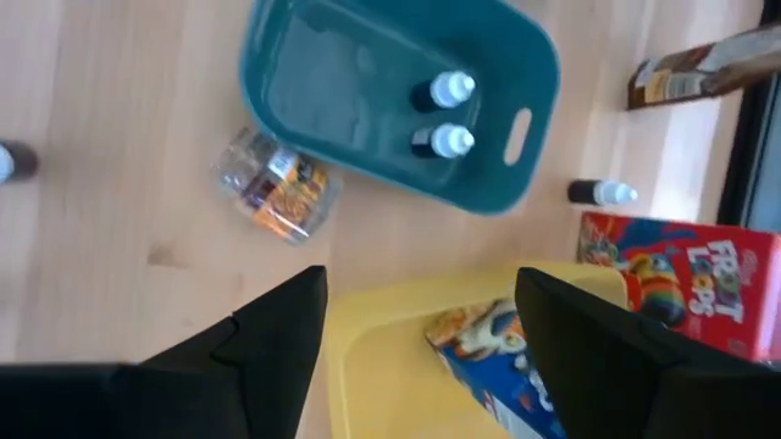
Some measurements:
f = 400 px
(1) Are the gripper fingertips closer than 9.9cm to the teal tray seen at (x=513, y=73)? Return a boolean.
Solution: False
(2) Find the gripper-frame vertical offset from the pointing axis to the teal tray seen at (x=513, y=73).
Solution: Up: 5.3cm
